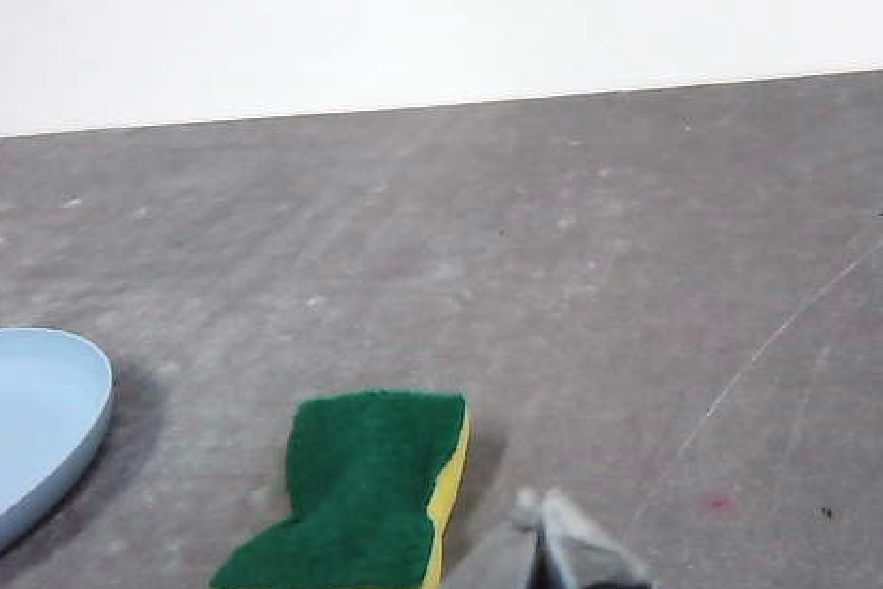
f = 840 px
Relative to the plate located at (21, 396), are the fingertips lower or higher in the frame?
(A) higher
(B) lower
B
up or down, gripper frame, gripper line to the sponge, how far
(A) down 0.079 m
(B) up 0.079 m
A
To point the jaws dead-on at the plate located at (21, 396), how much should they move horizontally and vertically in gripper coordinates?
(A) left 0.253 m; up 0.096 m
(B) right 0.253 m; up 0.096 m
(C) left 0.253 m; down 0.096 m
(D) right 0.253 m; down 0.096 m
C
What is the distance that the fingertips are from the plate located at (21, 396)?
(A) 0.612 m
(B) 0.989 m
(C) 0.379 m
C
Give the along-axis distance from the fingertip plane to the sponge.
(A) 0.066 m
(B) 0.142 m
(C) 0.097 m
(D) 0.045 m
C
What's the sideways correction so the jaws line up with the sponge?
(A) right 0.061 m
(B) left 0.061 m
B
